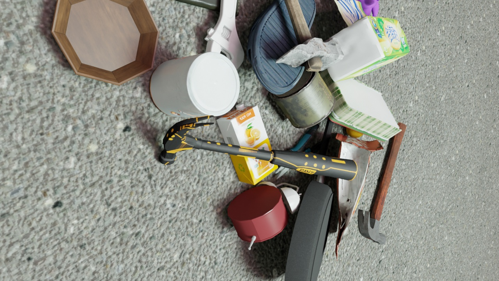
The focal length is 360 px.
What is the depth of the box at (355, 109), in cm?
73.1
